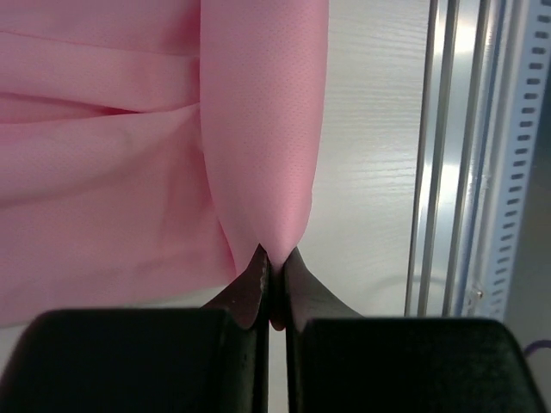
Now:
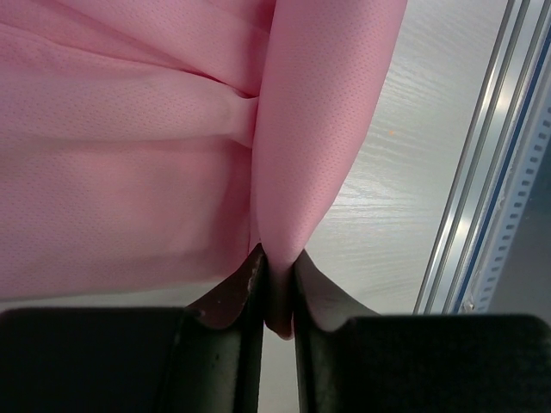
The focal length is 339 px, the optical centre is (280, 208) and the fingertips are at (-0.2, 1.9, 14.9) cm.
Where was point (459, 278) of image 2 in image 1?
[457, 265]
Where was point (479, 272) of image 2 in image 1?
[482, 256]
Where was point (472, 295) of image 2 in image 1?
[478, 282]
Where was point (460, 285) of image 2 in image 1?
[460, 272]
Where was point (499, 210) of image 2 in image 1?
[489, 188]
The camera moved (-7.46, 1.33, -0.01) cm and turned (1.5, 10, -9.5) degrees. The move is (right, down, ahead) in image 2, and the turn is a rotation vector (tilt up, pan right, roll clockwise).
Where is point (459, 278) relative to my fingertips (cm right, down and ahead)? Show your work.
In image 1: (457, 265)
Lens distortion: small
Corrected for the turn = (457, 265) rotated by (-1.5, -10, 9.5) degrees = (377, 292)
Shift in x = 377 - 459 = -82 px
Pixels from centre = 377 - 280 = 97 px
Depth = (focal length * move right - pixels from centre * move ahead) / shift = (339 * (-7.46) - 97 * (-0.01)) / (-82) = (-2528.94 - (-0.97)) / (-82) = -2527.97 / (-82) = 30.8 cm
Right of the camera ~ 16.4 cm
Down from the camera ~ 6.5 cm
From the fingertips = (right, down, depth) - fingertips = (16.4, 6.5, 30.8) - (-0.2, 1.9, 14.9) = (16.6, 4.6, 15.9) cm
Between the fingers? no
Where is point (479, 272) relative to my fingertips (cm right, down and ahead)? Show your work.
In image 1: (482, 256)
Lens distortion: small
Corrected for the turn = (482, 256) rotated by (-1.5, -10, 9.5) degrees = (399, 287)
Shift in x = 399 - 479 = -80 px
Pixels from centre = 399 - 280 = 119 px
Depth = (focal length * move right - pixels from centre * move ahead) / shift = (339 * (-7.46) - 119 * (-0.01)) / (-80) = (-2528.94 - (-1.19)) / (-80) = -2527.75 / (-80) = 31.6 cm
Right of the camera ~ 18.9 cm
Down from the camera ~ 6.1 cm
From the fingertips = (right, down, depth) - fingertips = (18.9, 6.1, 31.6) - (-0.2, 1.9, 14.9) = (19.1, 4.2, 16.7) cm
Between the fingers? no
